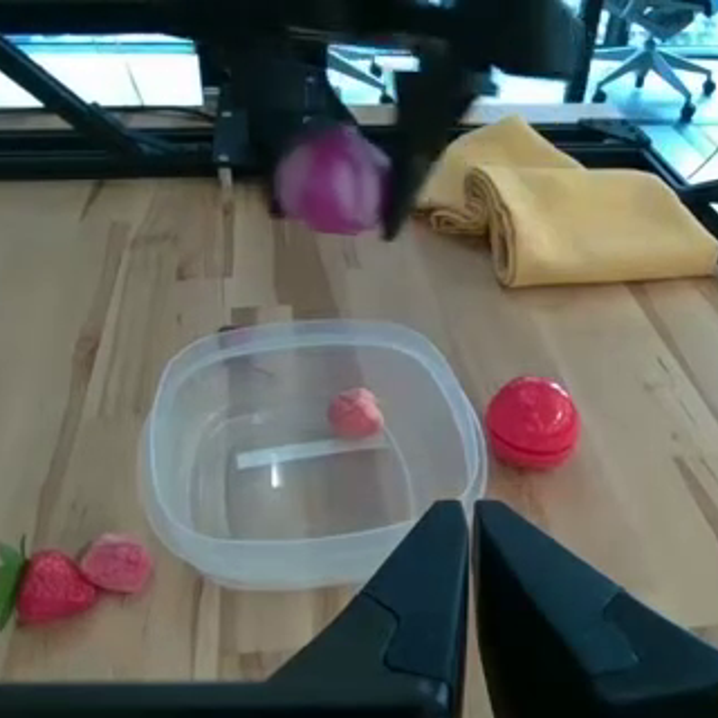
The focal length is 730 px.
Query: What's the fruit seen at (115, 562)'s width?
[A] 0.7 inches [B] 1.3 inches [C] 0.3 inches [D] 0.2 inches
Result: [B] 1.3 inches
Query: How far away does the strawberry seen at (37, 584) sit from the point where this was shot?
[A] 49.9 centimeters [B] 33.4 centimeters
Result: [B] 33.4 centimeters
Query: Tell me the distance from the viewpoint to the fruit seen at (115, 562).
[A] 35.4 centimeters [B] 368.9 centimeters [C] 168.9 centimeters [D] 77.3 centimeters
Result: [A] 35.4 centimeters
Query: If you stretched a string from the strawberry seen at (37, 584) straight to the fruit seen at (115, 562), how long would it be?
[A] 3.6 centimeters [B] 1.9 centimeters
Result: [A] 3.6 centimeters
